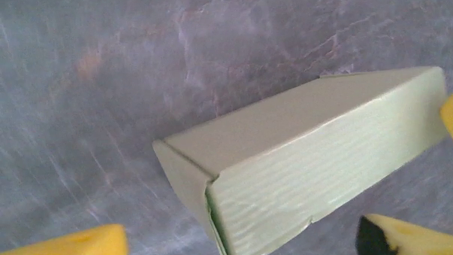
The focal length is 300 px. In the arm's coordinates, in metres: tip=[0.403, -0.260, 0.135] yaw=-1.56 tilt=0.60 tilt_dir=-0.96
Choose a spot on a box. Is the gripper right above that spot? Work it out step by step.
Box: at (264, 169)
Where the gripper would land: (215, 209)
Gap right in the image ≈ 0.021 m
Gap up in the image ≈ 0.012 m
Image right, in the arm's axes = (cos(yaw), sin(yaw)) = (cos(-1.56), sin(-1.56)) = (0.011, -1.000)
Image up, in the arm's axes = (-sin(yaw), cos(yaw)) = (1.000, 0.011)
Move = gap right × image right + gap up × image up = 0.021 × (0.011, -1.000) + 0.012 × (1.000, 0.011) = (0.012, -0.021) m
Target = tip + move = (0.403, -0.260) + (0.012, -0.021) = (0.415, -0.281) m
Distance to move = √(0.012² + (-0.021)²) = 0.024 m
Lined up (within 0.02 m)? 0.024 ≥ 0.02, so no
